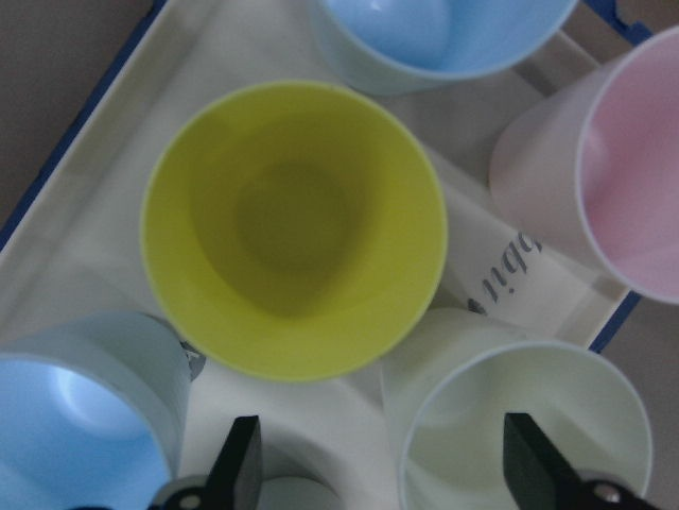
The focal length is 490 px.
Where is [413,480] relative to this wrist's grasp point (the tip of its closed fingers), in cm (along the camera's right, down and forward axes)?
(1.3, 2.4, 1.9)

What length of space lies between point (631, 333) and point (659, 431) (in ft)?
0.184

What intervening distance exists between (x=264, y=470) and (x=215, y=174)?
5.37 inches

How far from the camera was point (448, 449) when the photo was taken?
20.9 centimetres

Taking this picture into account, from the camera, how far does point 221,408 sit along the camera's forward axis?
0.213m

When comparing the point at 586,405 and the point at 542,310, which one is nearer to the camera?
the point at 586,405

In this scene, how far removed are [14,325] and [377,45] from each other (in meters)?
0.185

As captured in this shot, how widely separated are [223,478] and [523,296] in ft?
0.502

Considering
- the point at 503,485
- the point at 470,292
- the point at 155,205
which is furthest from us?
the point at 470,292

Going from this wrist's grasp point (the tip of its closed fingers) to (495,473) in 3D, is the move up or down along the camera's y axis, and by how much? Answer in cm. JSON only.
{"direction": "down", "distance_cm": 2.8}

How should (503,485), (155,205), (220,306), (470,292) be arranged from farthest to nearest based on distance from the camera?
(470,292)
(503,485)
(220,306)
(155,205)

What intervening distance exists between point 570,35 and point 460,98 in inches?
2.28

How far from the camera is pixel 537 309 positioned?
22.0 centimetres

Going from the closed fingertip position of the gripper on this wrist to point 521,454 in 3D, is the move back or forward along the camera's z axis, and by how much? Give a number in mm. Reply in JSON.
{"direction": "back", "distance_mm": 25}

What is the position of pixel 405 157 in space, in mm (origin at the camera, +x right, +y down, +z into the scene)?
(17, -26, 129)

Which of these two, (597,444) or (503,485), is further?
(503,485)

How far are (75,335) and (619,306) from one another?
223 mm

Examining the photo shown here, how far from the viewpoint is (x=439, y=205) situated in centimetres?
12.5

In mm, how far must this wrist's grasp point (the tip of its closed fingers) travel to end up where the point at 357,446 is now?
69

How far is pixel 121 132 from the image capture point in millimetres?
194

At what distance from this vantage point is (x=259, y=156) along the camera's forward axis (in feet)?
0.587

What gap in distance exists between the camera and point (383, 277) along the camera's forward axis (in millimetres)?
155

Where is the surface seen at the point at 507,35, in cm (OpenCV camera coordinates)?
(4.8, -6.5, 14.4)

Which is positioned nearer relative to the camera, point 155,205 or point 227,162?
point 155,205

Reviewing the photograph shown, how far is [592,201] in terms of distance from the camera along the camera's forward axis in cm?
20.8

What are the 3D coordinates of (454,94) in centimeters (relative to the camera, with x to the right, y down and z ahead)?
(4.7, -6.8, 20.5)

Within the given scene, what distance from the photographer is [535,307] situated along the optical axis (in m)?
0.220
